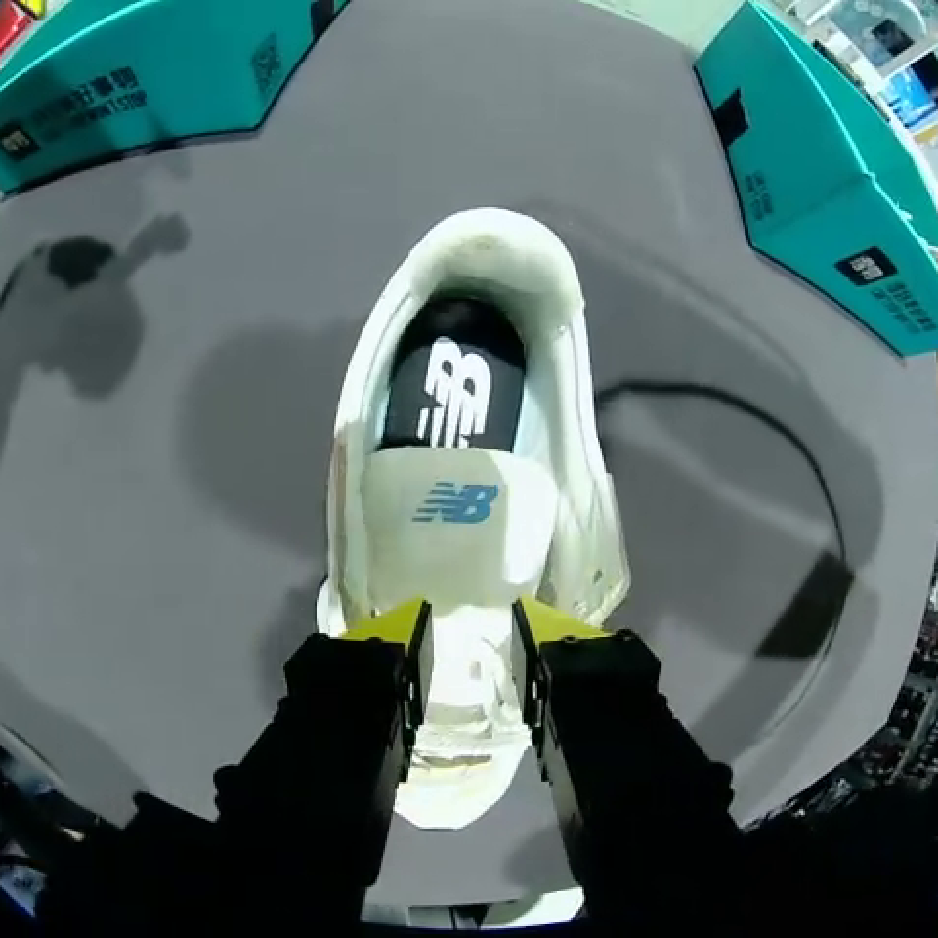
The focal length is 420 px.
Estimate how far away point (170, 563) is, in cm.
18.6
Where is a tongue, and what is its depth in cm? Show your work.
Pixel: (460, 518)
Edges: (460, 450), (460, 602)
Apparent span = 602 − 450 = 152 px
True span ≈ 5.0 cm
Depth = focal length × true span / apparent span = 420 × 5.0 / 152 = 13.8 cm
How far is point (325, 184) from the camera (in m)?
0.210
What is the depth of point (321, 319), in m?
0.208
